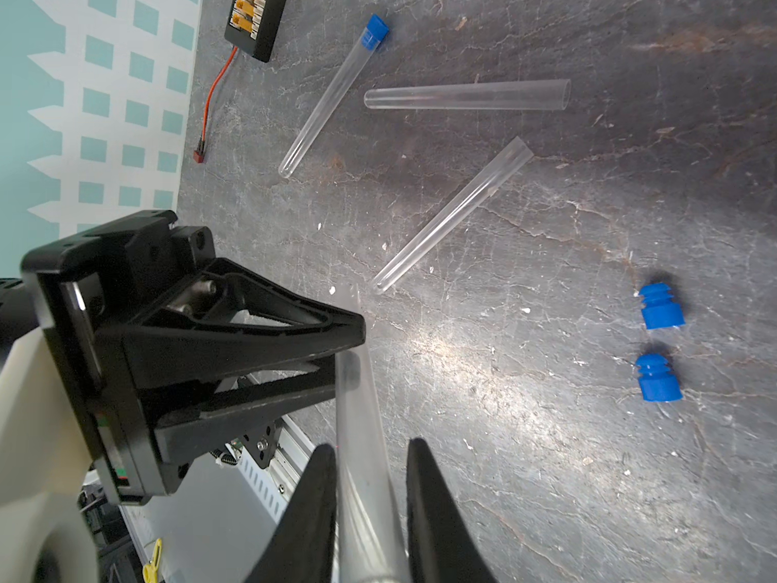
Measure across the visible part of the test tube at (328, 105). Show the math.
Physical span ≈ 16.3 cm
Edge pixels: (284, 177), (382, 20)
Span in the image = √((382 - 284)² + (177 - 20)²) = 185 px
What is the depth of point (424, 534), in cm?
6.6
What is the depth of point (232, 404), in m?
0.13
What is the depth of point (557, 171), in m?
0.21
